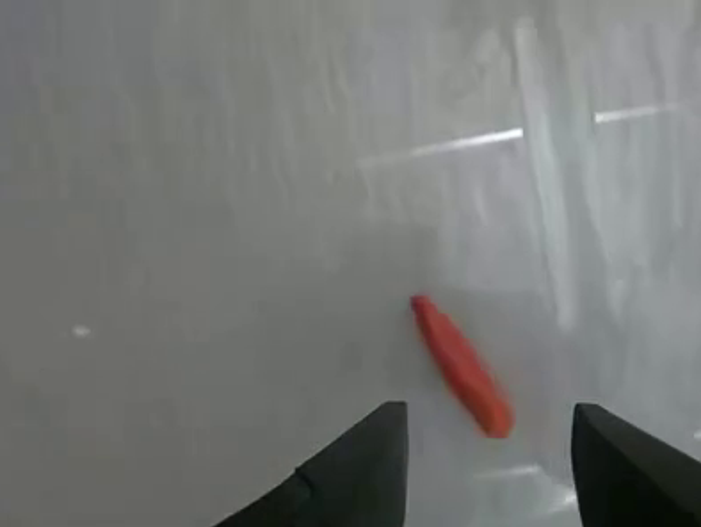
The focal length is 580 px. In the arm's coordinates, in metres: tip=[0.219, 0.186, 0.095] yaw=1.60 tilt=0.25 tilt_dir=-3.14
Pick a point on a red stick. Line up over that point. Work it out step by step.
Red stick: at (459, 364)
Going straight down, the gripper lands at: (467, 346)
Gap right in the image ≈ -0.002 m
Gap up in the image ≈ -0.005 m
Image right, in the arm's axes = (cos(yaw), sin(yaw)) = (cos(1.60), sin(1.60)) = (-0.029, 1.000)
Image up, in the arm's axes = (-sin(yaw), cos(yaw)) = (-1.000, -0.029)
Move = gap right * image right + gap up * image up = -0.002 * (-0.029, 1.000) + (-0.005) * (-1.000, -0.029) = (0.005, -0.002) m
New position = tip + move = (0.219, 0.186) + (0.005, -0.002) = (0.224, 0.184) m
Distance to move = sqrt(0.005^2 + (-0.002)^2) = 0.005 m
Lined up already (within 0.02 m)? 0.005 < 0.02, so yes
